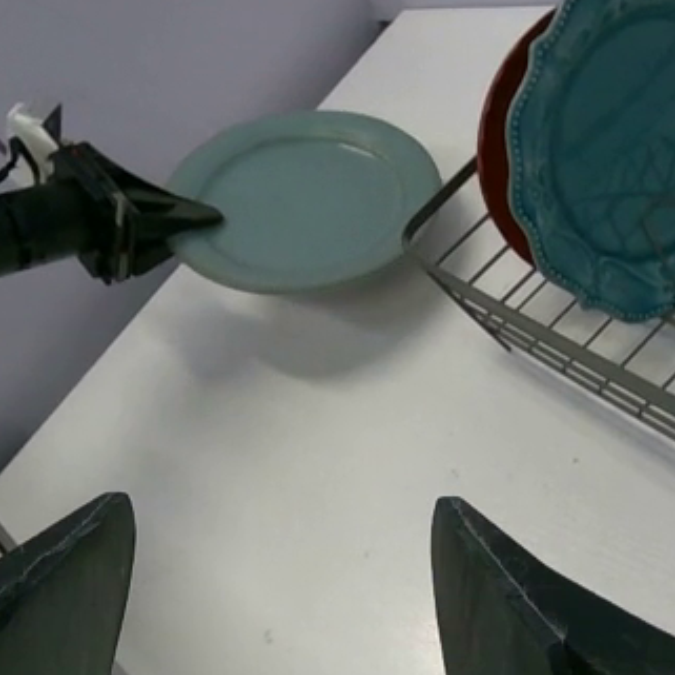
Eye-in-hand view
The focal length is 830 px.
If air were blown at the dark teal scalloped plate seen at (659, 114) from the outside inward toward the photo's middle, which way would the dark teal scalloped plate seen at (659, 114) be pushed, left or right?

left

Should the camera pan left to bring the dark teal scalloped plate seen at (659, 114) to the centre of the shot?

no

